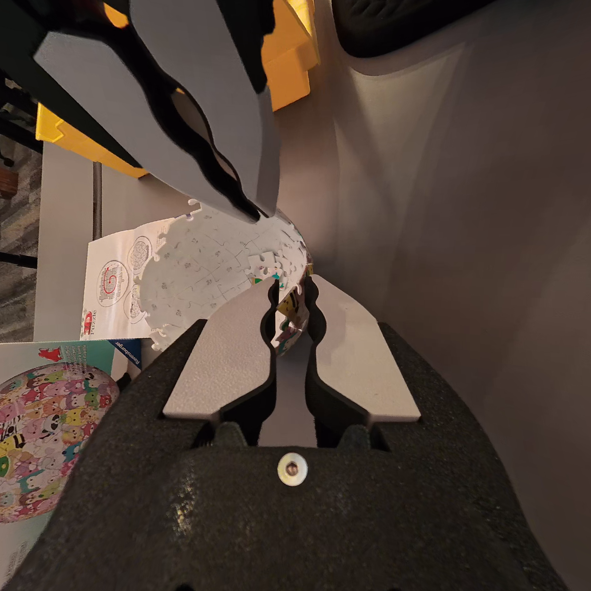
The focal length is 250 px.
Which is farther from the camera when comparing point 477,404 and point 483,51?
point 483,51

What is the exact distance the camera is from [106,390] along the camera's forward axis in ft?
0.858

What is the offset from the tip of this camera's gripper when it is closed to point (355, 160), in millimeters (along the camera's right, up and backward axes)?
(56, 117, -86)

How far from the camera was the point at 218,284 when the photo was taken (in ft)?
0.730

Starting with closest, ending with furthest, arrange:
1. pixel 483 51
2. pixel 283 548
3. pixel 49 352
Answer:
pixel 283 548
pixel 483 51
pixel 49 352

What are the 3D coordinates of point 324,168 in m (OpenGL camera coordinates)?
(0.028, 0.123, -0.241)

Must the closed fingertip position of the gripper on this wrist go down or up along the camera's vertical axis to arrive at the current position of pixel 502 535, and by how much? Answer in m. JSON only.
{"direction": "down", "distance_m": 0.052}

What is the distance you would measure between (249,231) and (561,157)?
0.228 m

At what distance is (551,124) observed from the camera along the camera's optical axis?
6.93 inches

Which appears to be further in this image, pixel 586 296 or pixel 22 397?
pixel 22 397

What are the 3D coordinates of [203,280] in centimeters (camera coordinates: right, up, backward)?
(-8.0, 1.3, -21.5)

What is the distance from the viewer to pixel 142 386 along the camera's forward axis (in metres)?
0.069

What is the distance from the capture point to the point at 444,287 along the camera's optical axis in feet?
0.621

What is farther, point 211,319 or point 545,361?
point 545,361

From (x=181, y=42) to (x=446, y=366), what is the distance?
222 millimetres

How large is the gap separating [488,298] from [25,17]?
256 mm

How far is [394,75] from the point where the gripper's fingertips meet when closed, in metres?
0.227

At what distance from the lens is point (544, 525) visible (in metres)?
0.151

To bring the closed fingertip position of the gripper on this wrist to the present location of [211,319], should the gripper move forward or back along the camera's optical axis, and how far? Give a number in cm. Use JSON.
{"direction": "back", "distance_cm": 4.7}

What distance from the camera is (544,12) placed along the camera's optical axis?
186mm

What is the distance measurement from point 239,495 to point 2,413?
0.880 feet

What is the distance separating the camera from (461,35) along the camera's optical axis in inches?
8.16

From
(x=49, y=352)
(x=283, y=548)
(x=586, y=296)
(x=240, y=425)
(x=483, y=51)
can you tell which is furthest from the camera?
(x=49, y=352)

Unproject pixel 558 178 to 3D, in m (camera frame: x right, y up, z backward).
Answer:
(0.181, 0.080, -0.170)

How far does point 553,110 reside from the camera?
0.176m

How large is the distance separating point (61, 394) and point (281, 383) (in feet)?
0.664
